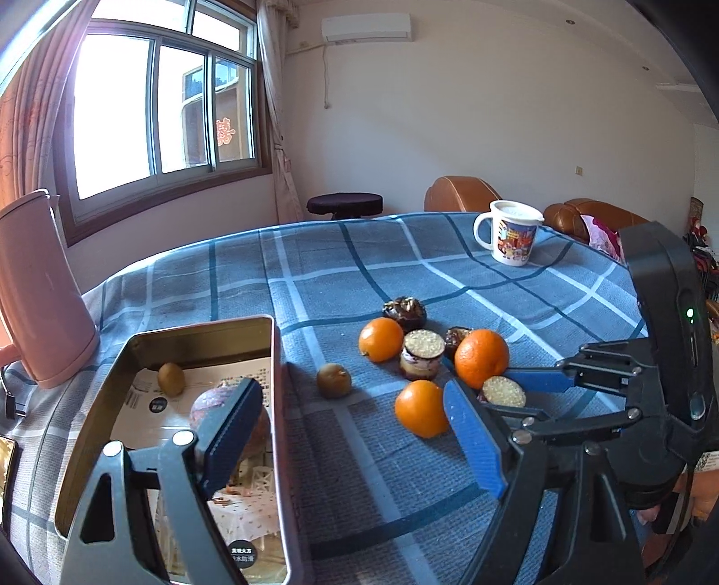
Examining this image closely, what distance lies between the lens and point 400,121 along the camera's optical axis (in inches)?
78.19

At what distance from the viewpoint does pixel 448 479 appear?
138 mm

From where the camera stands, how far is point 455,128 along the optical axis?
1.918m

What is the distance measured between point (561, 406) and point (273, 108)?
2491 mm

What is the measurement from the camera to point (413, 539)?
0.349 ft

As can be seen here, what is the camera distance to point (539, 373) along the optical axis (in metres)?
0.155

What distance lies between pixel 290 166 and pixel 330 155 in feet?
1.291

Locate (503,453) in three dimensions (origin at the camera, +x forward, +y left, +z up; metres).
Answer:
(0.064, -0.045, -0.043)

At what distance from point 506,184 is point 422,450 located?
266.3cm

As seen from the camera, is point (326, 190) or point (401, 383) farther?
point (326, 190)

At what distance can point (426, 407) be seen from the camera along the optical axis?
0.159 metres

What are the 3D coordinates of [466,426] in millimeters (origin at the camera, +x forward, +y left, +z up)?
(90, -43, -44)

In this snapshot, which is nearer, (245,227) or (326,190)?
(245,227)

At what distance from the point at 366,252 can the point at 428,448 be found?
1.018 feet

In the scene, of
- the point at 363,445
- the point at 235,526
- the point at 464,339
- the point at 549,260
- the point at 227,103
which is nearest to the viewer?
the point at 235,526

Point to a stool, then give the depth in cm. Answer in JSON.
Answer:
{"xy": [344, 205], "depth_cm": 196.1}

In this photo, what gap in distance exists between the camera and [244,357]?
0.239 m

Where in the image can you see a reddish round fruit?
(211,405)

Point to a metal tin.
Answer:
(265,360)

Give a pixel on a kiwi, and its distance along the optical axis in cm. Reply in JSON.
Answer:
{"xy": [171, 379], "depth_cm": 18.9}

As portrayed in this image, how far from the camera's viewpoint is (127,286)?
0.314 metres
